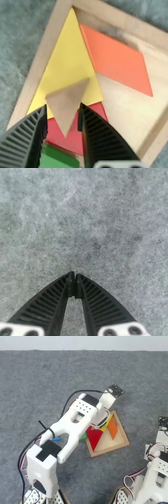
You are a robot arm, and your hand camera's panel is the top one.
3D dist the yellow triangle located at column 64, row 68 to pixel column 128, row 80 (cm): 4
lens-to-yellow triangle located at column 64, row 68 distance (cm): 12
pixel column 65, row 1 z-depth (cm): 11
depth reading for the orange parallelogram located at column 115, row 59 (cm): 12
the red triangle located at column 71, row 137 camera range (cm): 14
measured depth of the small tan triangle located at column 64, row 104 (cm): 13
